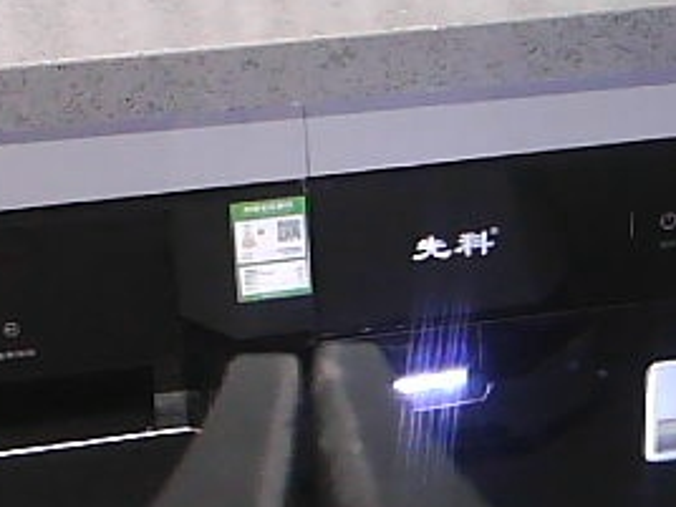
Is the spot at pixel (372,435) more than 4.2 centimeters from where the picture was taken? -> yes
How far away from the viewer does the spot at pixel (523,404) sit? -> about 0.826 meters
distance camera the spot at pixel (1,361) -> about 0.748 meters
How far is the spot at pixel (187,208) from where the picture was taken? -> about 0.727 meters
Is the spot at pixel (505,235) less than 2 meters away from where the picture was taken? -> yes
